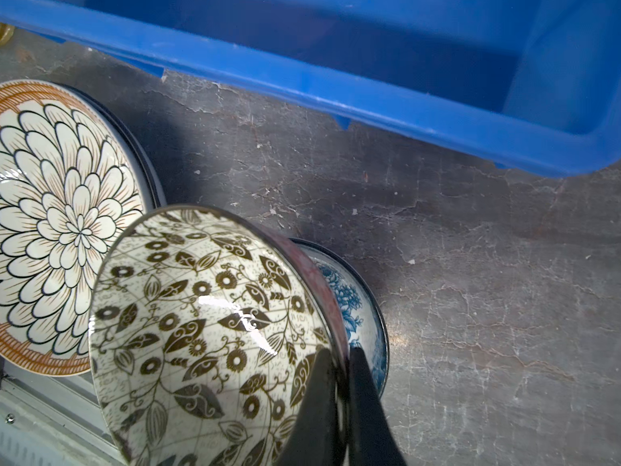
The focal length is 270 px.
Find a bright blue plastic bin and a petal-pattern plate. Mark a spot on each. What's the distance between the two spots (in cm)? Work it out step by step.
Bright blue plastic bin: pixel (521, 75), depth ~ 16.2 cm
Petal-pattern plate: pixel (55, 193), depth ~ 23.0 cm
Gap in the image plane ~ 35.7 cm
Depth gap = 23.0 - 16.2 = 6.8 cm
Distance = sqrt(gap in the image plane**2 + depth gap**2) = sqrt(35.7**2 + 6.8**2) = 36.3 cm
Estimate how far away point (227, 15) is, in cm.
19.9
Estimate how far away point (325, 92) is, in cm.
9.8
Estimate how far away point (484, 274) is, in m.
0.18
